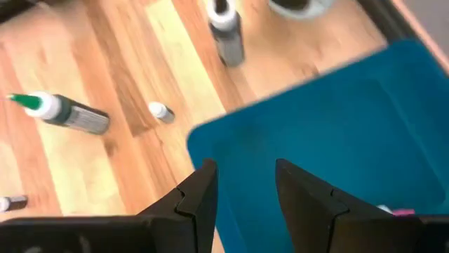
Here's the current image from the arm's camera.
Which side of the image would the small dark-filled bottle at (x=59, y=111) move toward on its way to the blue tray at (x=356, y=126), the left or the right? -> right
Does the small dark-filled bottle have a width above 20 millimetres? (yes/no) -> yes
